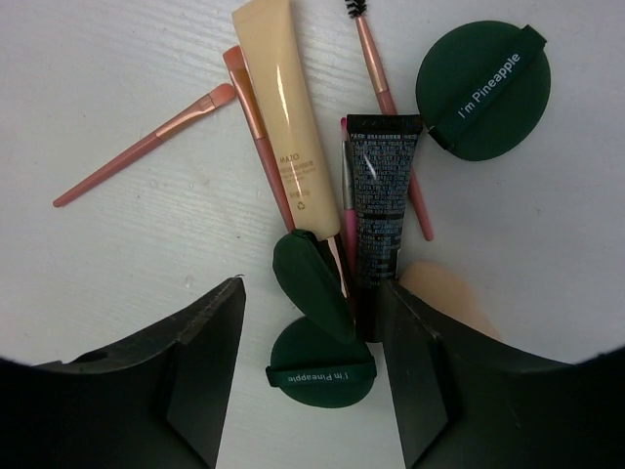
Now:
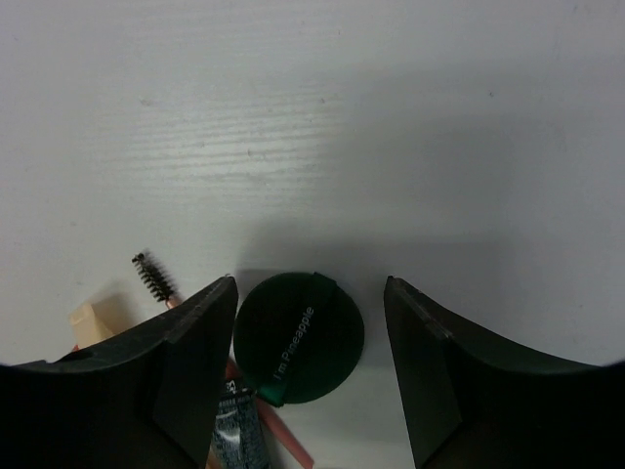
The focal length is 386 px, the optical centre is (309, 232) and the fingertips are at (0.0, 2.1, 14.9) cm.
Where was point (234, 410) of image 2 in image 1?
[398, 145]
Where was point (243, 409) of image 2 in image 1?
[408, 146]
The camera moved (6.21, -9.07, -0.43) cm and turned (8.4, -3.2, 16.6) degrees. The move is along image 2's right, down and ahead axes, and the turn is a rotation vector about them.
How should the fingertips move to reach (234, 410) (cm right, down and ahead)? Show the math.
Same point in image 1: (398, 145)
Lens distortion: small
With the camera's turn undone = (398, 145) rotated by (-8.4, 3.2, -16.6) degrees = (398, 177)
Parallax in y = 177 − 410 = -233 px
Pixels from centre = 177 − 232 = -55 px
Depth = (focal length × move down − pixels from centre × move ahead) ÷ parallax = (386 × (-9.07) − (-55) × (-0.43)) ÷ (-233) = (-3501.02 − 23.65) ÷ (-233) = -3524.67 ÷ (-233) = 15.1 cm
Right of the camera = (x − centre x) × depth ÷ focal length = (234 − 309) × 15.1 ÷ 386 = -2.9 cm
Down from the camera = (y − centre y) × depth ÷ focal length = (410 − 232) × 15.1 ÷ 386 = 7.0 cm
Offset = (right, down, depth) − fingertips = (-2.9, 7.0, 15.1) − (0.0, 2.1, 14.9) = (-2.9, 4.9, 0.2) cm
Is that point where the fingertips would close? no
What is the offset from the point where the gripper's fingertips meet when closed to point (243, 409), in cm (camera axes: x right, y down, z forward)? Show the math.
Same point in image 1: (408, 146)
Lens distortion: small
With the camera's turn undone = (408, 146) rotated by (-8.4, 3.2, -16.6) degrees = (408, 175)
Parallax in y = 175 − 409 = -234 px
Pixels from centre = 175 − 232 = -57 px
Depth = (focal length × move down − pixels from centre × move ahead) ÷ parallax = (386 × (-9.07) − (-57) × (-0.43)) ÷ (-234) = (-3501.02 − 24.51) ÷ (-234) = -3525.53 ÷ (-234) = 15.1 cm
Right of the camera = (x − centre x) × depth ÷ focal length = (243 − 309) × 15.1 ÷ 386 = -2.6 cm
Down from the camera = (y − centre y) × depth ÷ focal length = (409 − 232) × 15.1 ÷ 386 = 6.9 cm
Offset = (right, down, depth) − fingertips = (-2.6, 6.9, 15.1) − (0.0, 2.1, 14.9) = (-2.6, 4.8, 0.2) cm
Is that point where the fingertips would close? no
